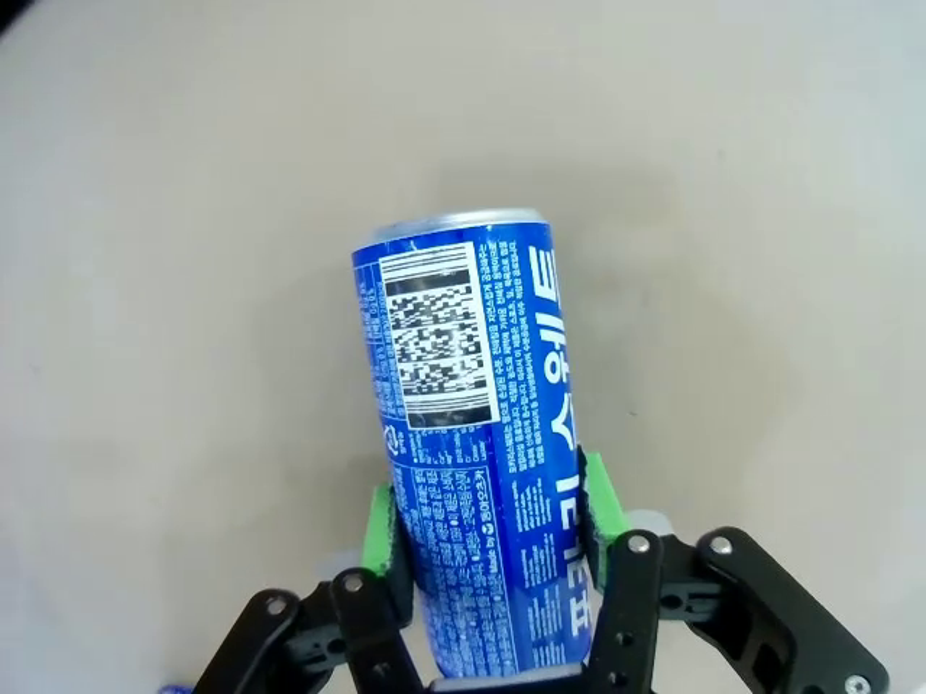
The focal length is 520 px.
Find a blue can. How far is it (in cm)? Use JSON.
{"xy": [457, 289], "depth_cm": 11.3}
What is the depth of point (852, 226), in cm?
16.3
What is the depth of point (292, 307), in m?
0.172
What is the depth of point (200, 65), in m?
0.158
